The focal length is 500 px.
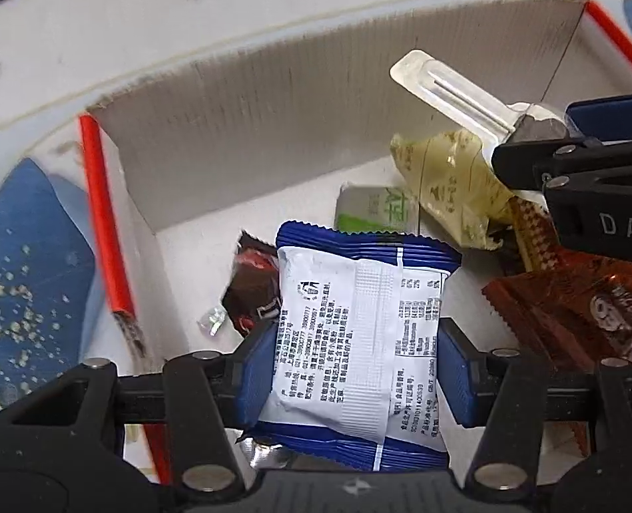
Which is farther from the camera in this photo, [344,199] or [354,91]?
[344,199]

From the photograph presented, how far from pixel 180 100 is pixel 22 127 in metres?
0.20

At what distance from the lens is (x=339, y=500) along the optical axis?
0.195ft

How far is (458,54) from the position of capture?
0.24 metres

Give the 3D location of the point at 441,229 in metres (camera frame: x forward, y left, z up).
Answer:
(0.284, -0.073, 0.015)

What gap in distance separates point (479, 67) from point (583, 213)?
180 millimetres

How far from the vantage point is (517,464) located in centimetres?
6.2

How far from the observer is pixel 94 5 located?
377 mm

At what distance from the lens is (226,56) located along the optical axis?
7.79 inches

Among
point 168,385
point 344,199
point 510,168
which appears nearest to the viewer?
point 168,385

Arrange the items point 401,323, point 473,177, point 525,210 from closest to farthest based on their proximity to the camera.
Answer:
1. point 401,323
2. point 525,210
3. point 473,177

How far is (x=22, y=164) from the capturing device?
0.31 metres

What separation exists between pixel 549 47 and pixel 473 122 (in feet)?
0.40

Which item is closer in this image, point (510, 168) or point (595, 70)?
point (510, 168)

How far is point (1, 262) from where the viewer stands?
0.904 ft

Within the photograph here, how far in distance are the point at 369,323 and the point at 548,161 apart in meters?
0.08

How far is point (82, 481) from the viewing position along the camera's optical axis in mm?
59

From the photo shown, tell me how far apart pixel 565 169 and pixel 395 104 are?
0.486 ft

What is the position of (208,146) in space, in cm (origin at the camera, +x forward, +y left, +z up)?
(23.7, 5.3, 5.3)

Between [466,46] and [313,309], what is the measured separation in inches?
6.98

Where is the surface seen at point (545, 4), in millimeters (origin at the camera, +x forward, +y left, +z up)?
(227, -124, 137)

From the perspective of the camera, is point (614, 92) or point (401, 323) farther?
point (614, 92)

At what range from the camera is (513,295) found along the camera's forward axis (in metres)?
0.19
